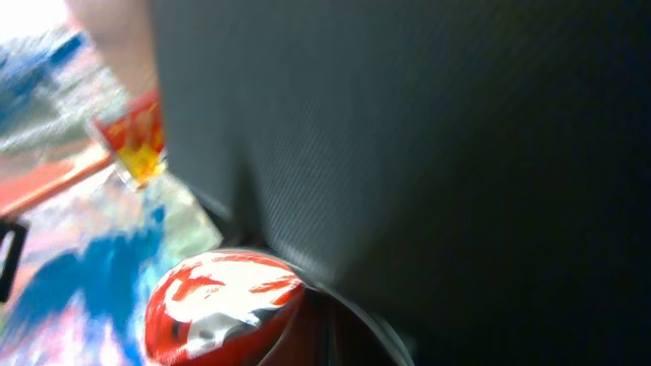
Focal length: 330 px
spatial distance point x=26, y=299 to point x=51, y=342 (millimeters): 159
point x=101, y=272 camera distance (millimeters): 1061
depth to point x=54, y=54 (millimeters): 913
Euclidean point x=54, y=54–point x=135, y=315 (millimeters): 854
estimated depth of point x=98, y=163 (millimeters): 1010
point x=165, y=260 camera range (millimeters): 1158
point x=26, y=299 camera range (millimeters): 973
